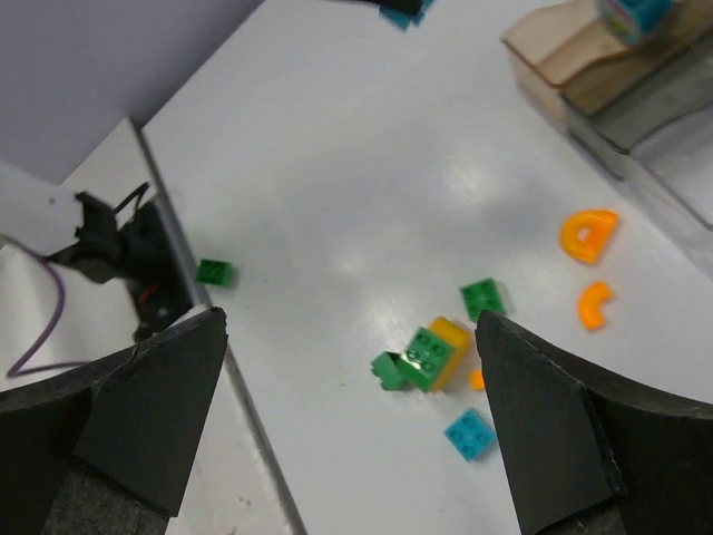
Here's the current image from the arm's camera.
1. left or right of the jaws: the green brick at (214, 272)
Left
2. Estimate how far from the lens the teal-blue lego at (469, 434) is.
14.6 inches
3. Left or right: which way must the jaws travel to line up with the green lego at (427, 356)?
Right
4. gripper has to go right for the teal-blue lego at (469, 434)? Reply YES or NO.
YES
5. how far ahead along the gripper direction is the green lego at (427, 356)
3.7 inches
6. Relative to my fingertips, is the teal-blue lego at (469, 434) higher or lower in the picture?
Lower
